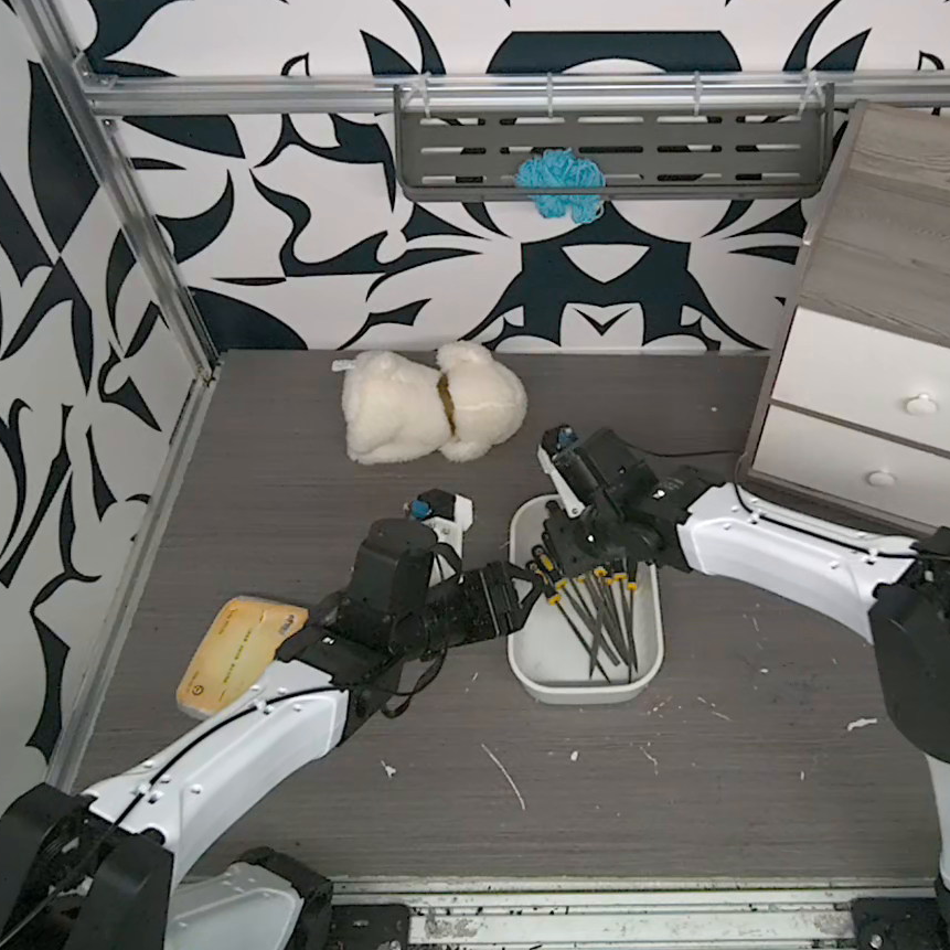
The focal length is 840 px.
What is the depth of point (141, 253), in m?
1.088
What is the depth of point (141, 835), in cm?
43.7
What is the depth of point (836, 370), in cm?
83.0
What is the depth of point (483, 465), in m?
1.084
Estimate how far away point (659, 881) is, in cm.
80.6
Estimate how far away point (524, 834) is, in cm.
81.9
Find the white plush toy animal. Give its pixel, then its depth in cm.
(396, 408), 101.0 cm
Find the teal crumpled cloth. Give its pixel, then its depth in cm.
(551, 168), 92.3 cm
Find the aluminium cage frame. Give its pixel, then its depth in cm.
(99, 94), 92.6 cm
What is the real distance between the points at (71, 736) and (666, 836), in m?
0.658
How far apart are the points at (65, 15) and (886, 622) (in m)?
0.990
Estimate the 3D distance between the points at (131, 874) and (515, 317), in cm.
90.8
